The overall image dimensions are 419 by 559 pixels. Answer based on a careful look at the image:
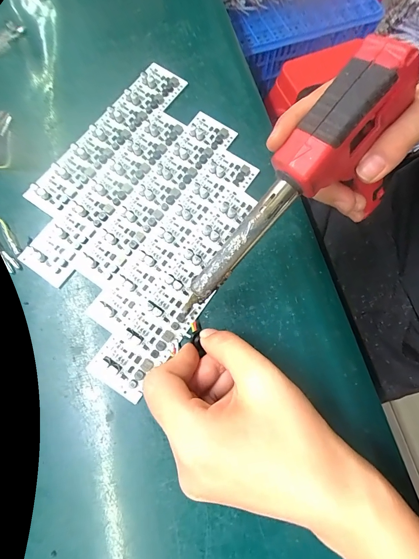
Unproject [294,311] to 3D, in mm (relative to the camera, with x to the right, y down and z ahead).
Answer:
(63, 24, 217)

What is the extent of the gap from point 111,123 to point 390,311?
0.334 meters

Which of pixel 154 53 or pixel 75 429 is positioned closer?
pixel 75 429

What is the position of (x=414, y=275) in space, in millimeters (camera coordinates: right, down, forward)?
(200, -4, 285)

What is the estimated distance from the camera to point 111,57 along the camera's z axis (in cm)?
29.3

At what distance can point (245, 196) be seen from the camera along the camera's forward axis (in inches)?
9.30

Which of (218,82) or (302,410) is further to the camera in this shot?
(218,82)

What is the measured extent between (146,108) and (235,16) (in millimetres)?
760

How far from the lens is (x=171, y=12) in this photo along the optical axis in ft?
0.980

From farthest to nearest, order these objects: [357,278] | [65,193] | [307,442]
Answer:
[357,278] → [65,193] → [307,442]

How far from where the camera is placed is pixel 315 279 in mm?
224

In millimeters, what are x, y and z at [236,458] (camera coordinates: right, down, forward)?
(12, 79, 129)

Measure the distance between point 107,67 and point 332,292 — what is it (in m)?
0.305

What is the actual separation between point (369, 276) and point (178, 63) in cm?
29.5

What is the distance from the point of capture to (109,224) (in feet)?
0.766

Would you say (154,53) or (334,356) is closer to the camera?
(334,356)

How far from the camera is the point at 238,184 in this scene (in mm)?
242

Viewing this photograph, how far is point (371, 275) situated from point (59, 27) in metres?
0.419

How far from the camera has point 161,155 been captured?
0.250 m

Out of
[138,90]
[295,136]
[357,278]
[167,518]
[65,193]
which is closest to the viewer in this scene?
[295,136]

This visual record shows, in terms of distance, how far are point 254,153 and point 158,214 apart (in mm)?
101

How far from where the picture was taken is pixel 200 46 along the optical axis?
0.290 m

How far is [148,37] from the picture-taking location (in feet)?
0.972
